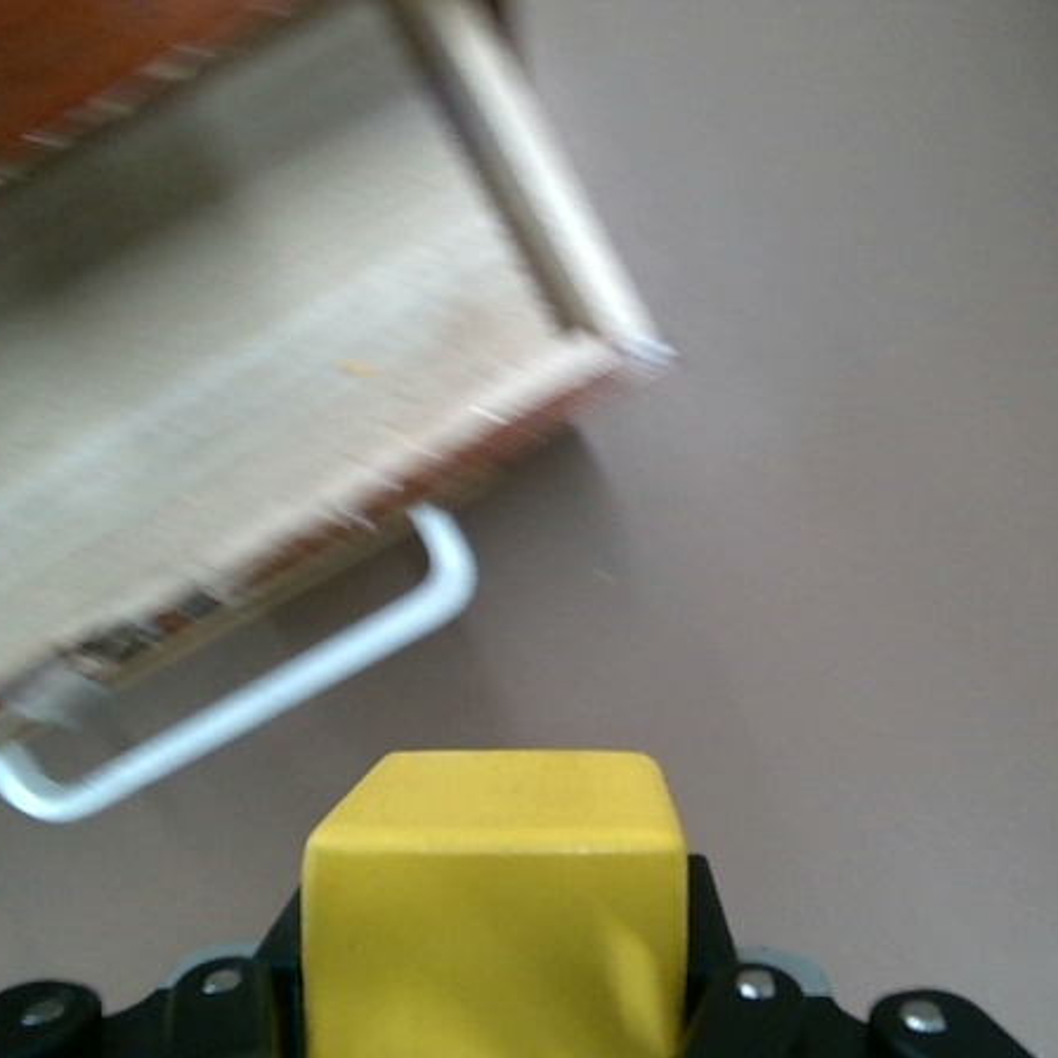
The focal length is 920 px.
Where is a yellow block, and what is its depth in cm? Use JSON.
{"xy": [492, 896], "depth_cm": 11.4}
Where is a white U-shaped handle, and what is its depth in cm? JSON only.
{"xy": [50, 801], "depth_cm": 28.7}
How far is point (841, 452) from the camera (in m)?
0.427
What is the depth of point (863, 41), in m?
0.411
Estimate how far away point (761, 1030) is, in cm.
10.6
